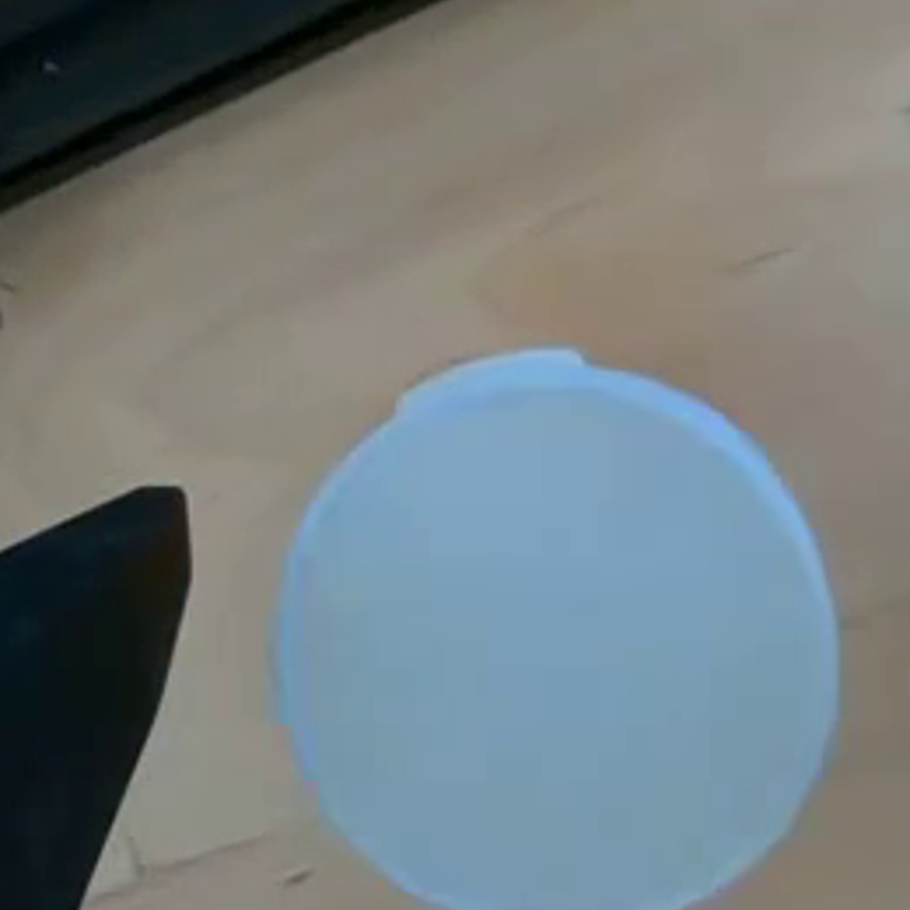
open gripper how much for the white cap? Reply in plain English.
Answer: 4.4 centimeters or so.
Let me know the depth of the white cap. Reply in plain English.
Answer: Close to 8.7 centimeters.
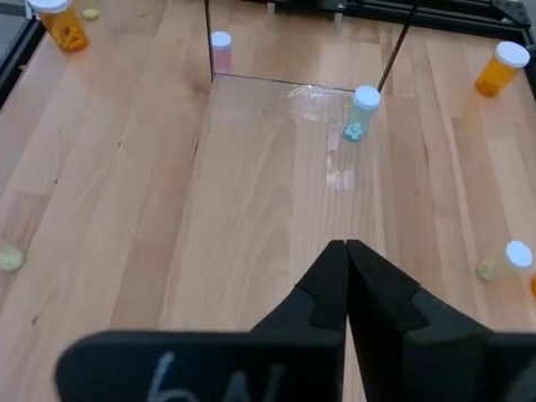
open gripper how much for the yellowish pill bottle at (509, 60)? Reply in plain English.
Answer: 4.1 centimeters or so.
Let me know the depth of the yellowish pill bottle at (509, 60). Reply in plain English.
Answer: Close to 48.9 centimeters.
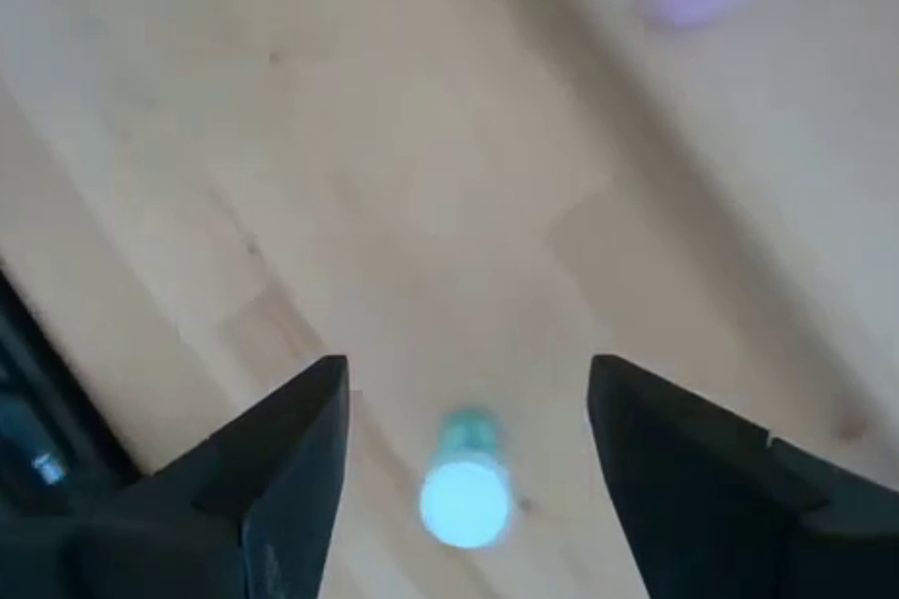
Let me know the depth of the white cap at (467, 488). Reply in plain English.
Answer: Close to 18.8 centimeters.
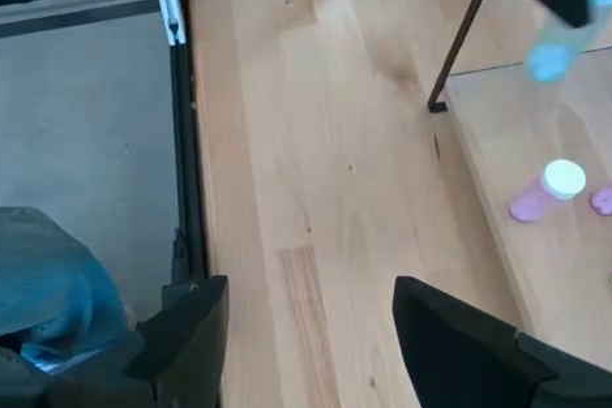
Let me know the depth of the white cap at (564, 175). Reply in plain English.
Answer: Close to 29.1 centimeters.
